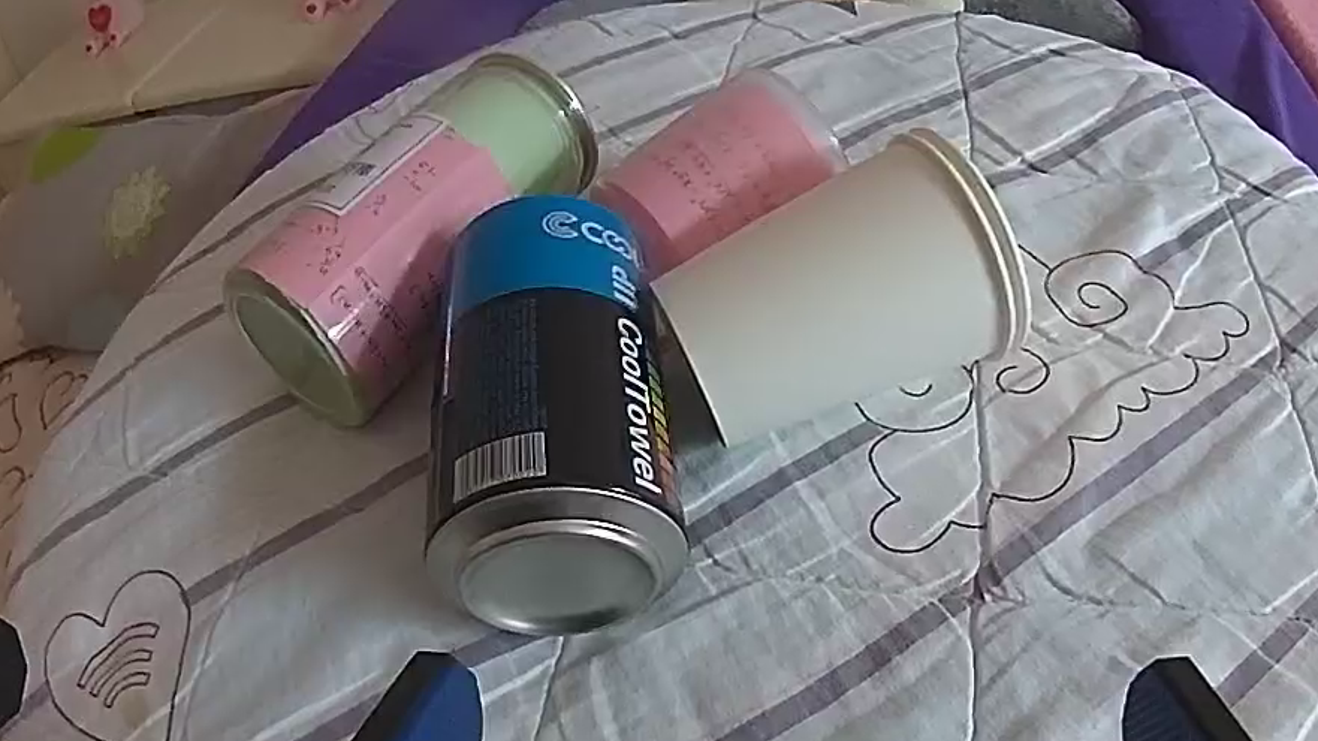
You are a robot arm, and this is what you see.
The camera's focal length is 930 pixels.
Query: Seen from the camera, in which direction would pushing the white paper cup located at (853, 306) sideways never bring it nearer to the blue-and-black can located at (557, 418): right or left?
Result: Right
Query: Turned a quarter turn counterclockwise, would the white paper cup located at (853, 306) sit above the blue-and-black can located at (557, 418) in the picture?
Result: Yes
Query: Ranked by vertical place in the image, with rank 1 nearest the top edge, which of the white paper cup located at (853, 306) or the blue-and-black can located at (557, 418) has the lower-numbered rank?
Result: The white paper cup
